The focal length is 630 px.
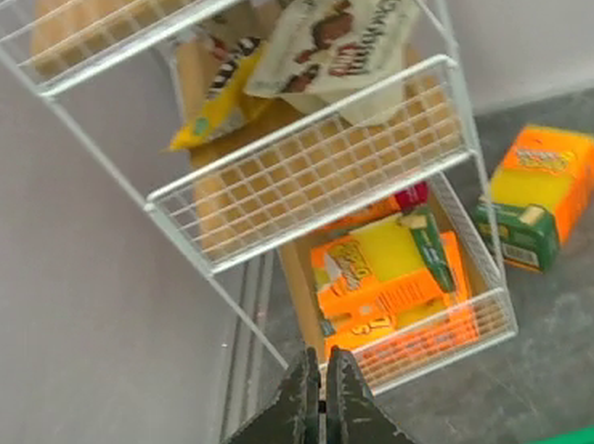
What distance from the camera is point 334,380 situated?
0.117m

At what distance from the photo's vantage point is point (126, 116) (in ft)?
2.218

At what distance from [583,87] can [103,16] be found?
0.592m

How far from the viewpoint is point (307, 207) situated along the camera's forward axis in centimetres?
41.7

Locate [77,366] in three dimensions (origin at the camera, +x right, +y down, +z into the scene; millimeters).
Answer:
(-182, 121, 525)

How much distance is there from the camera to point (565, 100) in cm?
72.3

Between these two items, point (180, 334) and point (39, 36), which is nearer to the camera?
point (39, 36)

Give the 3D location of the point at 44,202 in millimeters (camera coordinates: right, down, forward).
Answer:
(-209, -15, 536)

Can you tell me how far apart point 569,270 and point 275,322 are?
0.310 meters

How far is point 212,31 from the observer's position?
544 millimetres

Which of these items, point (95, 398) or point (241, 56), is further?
point (95, 398)

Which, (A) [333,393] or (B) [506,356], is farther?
(B) [506,356]

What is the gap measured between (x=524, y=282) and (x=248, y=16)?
1.147 feet

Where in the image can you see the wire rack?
(325,169)

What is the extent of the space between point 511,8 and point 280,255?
1.227 feet

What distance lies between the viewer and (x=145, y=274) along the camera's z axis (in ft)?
2.103

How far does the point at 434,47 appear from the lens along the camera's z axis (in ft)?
2.431

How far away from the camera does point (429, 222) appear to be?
0.556 meters
